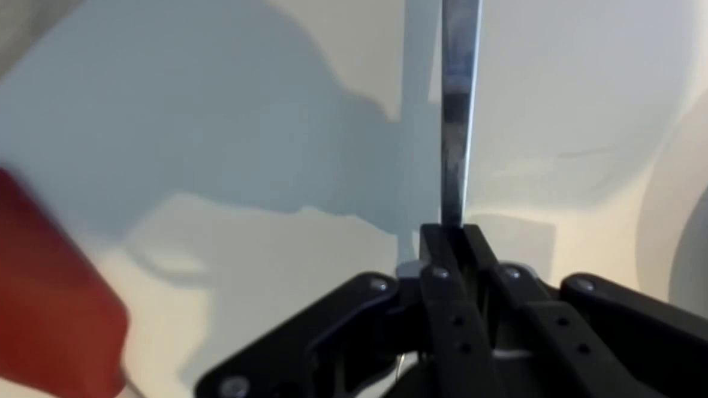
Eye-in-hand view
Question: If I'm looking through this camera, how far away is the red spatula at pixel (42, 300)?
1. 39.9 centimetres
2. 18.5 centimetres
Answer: 2

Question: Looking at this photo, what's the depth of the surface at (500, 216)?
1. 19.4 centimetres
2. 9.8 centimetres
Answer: 1

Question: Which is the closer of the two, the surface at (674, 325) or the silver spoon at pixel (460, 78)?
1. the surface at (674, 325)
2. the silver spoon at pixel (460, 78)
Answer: 1

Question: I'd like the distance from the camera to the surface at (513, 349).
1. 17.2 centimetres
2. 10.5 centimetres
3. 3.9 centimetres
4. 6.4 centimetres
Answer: 2

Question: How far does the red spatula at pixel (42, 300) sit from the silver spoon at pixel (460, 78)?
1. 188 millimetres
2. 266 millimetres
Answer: 1

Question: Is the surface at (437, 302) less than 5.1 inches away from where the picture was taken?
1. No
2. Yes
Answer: 2

